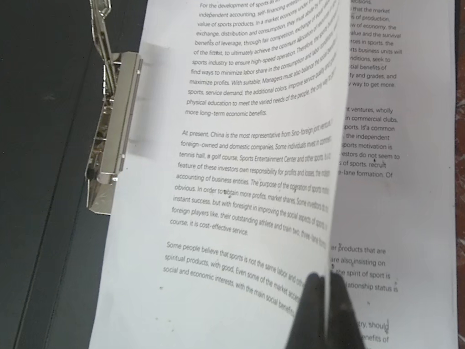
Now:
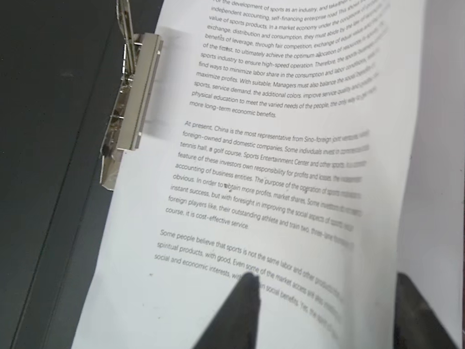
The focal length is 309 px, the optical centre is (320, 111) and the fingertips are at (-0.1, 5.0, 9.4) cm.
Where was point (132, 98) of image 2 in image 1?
[114, 120]
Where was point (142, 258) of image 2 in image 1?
[151, 272]
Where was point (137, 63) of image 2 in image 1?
[117, 83]
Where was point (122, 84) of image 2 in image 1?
[104, 105]
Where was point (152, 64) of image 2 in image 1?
[133, 84]
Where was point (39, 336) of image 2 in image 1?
out of view
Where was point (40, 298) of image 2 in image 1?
[37, 325]
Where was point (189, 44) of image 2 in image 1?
[171, 59]
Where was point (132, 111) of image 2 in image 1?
[115, 133]
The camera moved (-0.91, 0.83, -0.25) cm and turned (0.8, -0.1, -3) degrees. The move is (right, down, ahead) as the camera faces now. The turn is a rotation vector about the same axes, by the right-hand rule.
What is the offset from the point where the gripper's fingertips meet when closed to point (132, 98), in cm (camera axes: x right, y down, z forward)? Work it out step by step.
In image 1: (114, 120)
Lens distortion: small
With the camera's turn undone = (114, 120) rotated by (-0.8, 0.1, 3) degrees = (114, 114)
Shift in x = 114 − 132 = -18 px
Pixels from centre = 114 − 320 = -206 px
Depth = (focal length × move right − pixels from centre × move ahead) ÷ shift = (309 × (-0.91) − (-206) × (-0.25)) ÷ (-18) = (-281.19 − 51.5) ÷ (-18) = -332.69 ÷ (-18) = 18.5 cm
Right of the camera = (x − centre x) × depth ÷ focal length = (132 − 320) × 18.5 ÷ 309 = -11.3 cm
Down from the camera = (y − centre y) × depth ÷ focal length = (98 − 111) × 18.5 ÷ 309 = -0.8 cm
Offset = (right, down, depth) − fingertips = (-11.3, -0.8, 18.5) − (-0.1, 5.0, 9.4) = (-11.2, -5.8, 9.1) cm
Between the fingers? no
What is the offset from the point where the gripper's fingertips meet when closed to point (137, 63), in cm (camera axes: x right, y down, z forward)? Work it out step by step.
In image 1: (117, 83)
Lens distortion: small
With the camera's turn undone = (117, 83) rotated by (-0.8, 0.1, 3) degrees = (120, 77)
Shift in x = 120 − 137 = -17 px
Pixels from centre = 120 − 320 = -200 px
Depth = (focal length × move right − pixels from centre × move ahead) ÷ shift = (309 × (-0.91) − (-200) × (-0.25)) ÷ (-17) = (-281.19 − 50) ÷ (-17) = -331.19 ÷ (-17) = 19.5 cm
Right of the camera ≈ -11.6 cm
Down from the camera ≈ -2.8 cm
Offset = (right, down, depth) − fingertips = (-11.6, -2.8, 19.5) − (-0.1, 5.0, 9.4) = (-11.5, -7.8, 10.1) cm
Between the fingers? no
